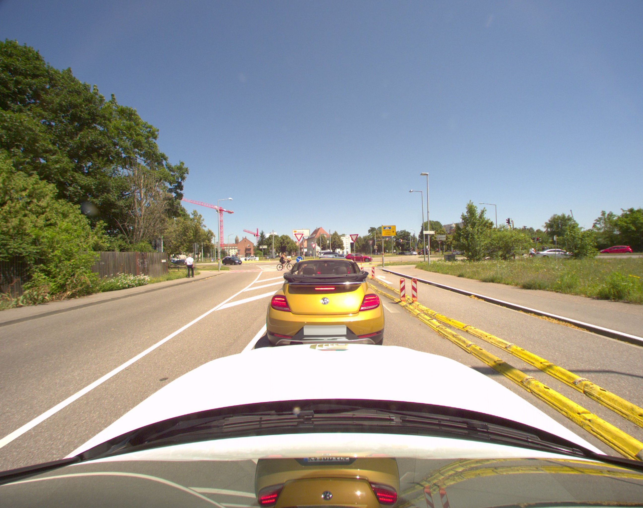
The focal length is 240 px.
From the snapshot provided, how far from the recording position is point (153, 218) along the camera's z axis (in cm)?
1826

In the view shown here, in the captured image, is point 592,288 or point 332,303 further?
point 592,288

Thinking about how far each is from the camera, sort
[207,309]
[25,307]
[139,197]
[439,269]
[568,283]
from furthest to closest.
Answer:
[139,197] > [439,269] > [25,307] > [568,283] > [207,309]

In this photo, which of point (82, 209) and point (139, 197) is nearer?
point (82, 209)

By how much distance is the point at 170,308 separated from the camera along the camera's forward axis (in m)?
7.46

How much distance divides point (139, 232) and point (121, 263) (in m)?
4.76

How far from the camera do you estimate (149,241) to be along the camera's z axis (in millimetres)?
18122

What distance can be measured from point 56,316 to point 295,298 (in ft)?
28.4

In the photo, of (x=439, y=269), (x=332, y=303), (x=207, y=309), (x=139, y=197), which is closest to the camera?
(x=332, y=303)

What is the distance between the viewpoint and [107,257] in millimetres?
12930

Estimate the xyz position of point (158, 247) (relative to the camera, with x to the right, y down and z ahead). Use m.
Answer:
(-13.25, -0.38, 19.05)

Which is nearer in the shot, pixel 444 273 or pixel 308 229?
pixel 444 273

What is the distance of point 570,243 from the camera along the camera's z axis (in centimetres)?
2322

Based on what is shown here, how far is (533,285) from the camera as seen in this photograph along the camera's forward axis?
842cm

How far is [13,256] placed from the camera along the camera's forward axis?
8.51m

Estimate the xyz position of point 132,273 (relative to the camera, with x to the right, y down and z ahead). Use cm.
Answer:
(-1190, 125, 1479)

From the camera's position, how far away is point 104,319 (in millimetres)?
6474

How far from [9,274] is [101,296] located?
8.78ft

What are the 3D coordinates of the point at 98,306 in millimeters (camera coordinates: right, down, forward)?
(-8115, 1908, 8593)

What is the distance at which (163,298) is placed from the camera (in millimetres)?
10067

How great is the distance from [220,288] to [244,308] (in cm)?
617

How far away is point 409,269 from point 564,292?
11.9m

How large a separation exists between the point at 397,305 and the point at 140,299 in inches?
403
